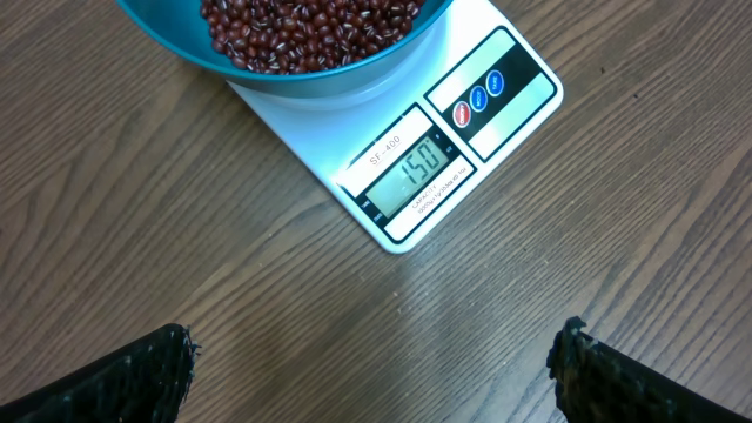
the white scale at pixel <401, 142> side relative to gripper (left/right)	Right
range to the blue bowl at pixel <168, 18> from gripper tips	0.18 meters
tool tip to the white scale at pixel <401, 142> along axis	0.15 meters
required vertical fingertip shift to the white scale at pixel <401, 142>, wrist frame	Up 0.01 meters
